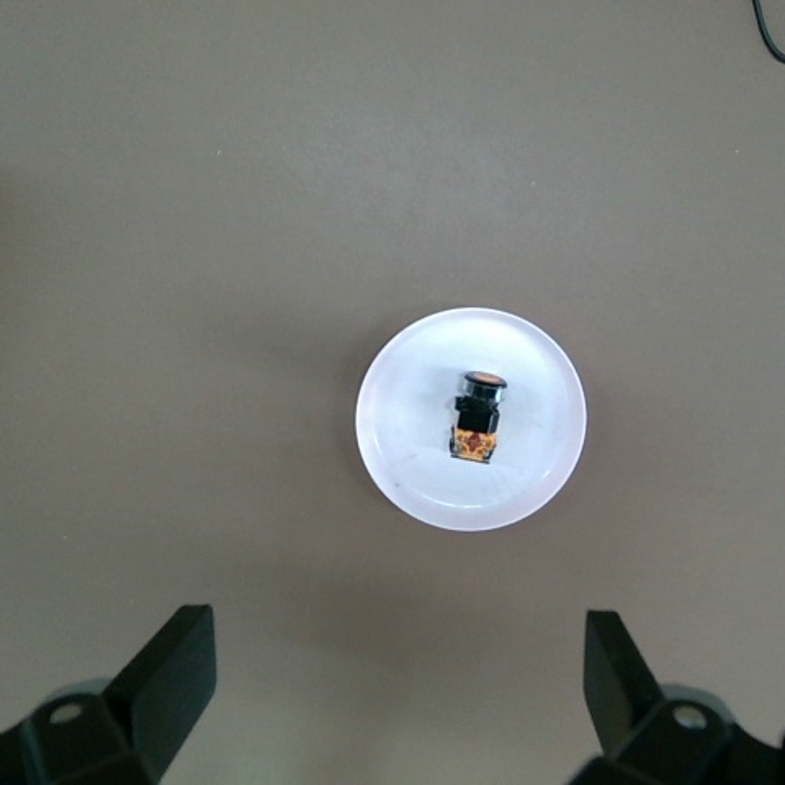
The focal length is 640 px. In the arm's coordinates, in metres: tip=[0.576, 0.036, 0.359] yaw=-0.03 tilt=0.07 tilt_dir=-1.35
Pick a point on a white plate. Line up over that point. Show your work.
White plate: pixel (412, 383)
Spot straight below the gripper: (421, 386)
Gap right in the image ~ -0.007 m
Gap up in the image ~ 0.003 m
Image right, in the arm's axes = (cos(yaw), sin(yaw)) = (cos(-0.03), sin(-0.03)) = (1.000, -0.030)
Image up, in the arm's axes = (-sin(yaw), cos(yaw)) = (0.030, 1.000)
Move = gap right * image right + gap up * image up = -0.007 * (1.000, -0.030) + 0.003 * (0.030, 1.000) = (-0.007, 0.003) m
New position = tip + move = (0.576, 0.036) + (-0.007, 0.003) = (0.569, 0.039) m
Distance to move = sqrt((-0.007)**2 + 0.003**2) = 0.008 m
Already lined up (within 0.02 m)? 0.008 < 0.02, so yes
